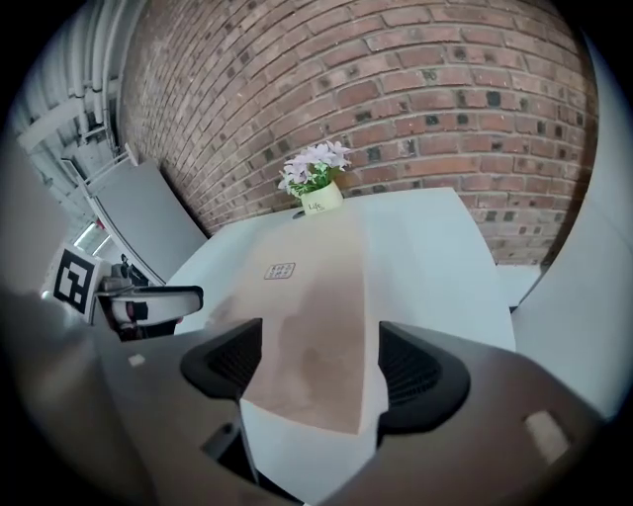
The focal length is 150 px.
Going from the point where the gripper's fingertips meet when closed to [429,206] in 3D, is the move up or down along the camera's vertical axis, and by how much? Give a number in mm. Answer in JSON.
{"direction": "up", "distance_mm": 154}

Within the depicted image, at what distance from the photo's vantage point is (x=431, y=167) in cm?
32.3

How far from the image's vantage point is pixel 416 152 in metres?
0.316

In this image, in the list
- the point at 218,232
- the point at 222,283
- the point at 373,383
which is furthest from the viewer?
the point at 218,232

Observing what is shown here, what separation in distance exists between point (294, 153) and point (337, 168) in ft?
0.588

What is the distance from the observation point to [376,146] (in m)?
0.350

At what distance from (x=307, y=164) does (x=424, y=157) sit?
0.319 metres

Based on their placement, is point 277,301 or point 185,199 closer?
point 277,301

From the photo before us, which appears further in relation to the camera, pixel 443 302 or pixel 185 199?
pixel 185 199

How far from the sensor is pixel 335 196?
414 mm

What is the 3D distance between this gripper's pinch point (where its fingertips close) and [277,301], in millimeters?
93

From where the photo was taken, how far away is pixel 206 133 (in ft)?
1.568

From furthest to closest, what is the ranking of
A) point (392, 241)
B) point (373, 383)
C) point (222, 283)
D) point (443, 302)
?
point (222, 283) → point (392, 241) → point (443, 302) → point (373, 383)

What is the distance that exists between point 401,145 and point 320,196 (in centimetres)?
26.3

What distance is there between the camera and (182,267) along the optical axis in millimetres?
698

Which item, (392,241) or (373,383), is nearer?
(373,383)

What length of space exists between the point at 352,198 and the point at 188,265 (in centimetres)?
88.4

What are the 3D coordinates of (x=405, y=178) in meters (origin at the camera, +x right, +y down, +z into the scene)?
(0.255, -0.211, 0.378)

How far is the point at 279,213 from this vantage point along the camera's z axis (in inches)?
24.28

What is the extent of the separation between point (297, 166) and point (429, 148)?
0.354m

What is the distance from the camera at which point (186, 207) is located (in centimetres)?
101.9

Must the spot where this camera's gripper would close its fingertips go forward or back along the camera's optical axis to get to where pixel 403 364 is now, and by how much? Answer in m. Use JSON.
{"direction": "back", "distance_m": 0.053}

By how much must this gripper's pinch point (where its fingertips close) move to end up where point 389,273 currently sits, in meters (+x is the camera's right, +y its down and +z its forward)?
(0.114, -0.018, 0.105)

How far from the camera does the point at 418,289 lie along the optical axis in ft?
0.570

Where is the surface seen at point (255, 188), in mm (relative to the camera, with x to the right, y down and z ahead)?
(-283, -280, 618)

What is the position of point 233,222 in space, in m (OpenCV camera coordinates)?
(-0.542, -0.174, 0.876)

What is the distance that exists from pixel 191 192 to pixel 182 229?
11.64 inches
